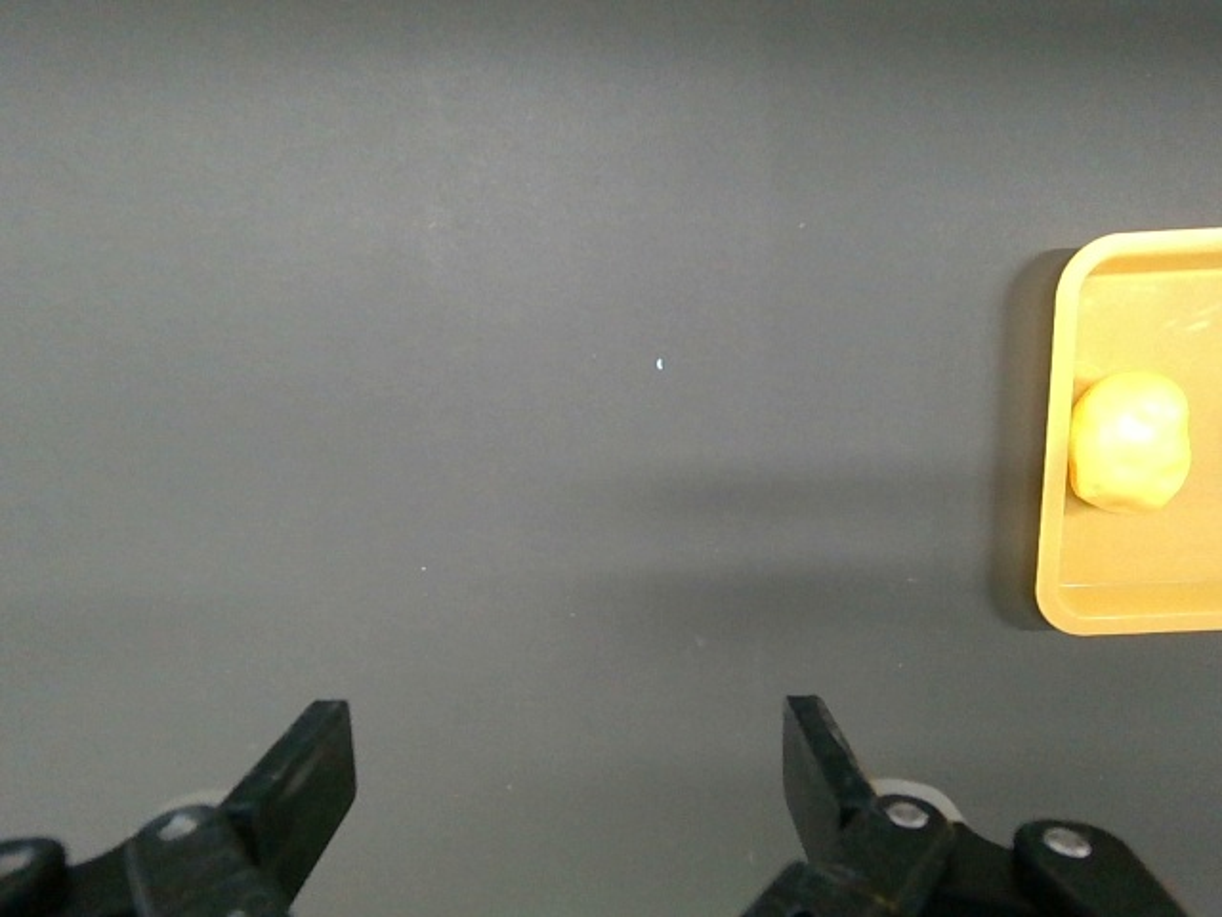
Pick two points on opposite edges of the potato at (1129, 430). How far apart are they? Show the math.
Actual size ≈ 8.6 cm
Edge pixels: (1129, 371), (1129, 509)
Apparent size = 509 - 371 = 138 px
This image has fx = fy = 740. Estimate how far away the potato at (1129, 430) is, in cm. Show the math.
Distance = focal length · actual size / apparent size = 740 · 8.6 / 138 = 46.1 cm
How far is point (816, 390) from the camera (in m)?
0.492
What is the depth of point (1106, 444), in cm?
45.2
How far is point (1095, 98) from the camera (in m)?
0.453
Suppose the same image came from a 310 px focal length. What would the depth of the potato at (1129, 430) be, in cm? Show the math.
Distance = focal length · actual size / apparent size = 310 · 8.6 / 138 = 19.3 cm
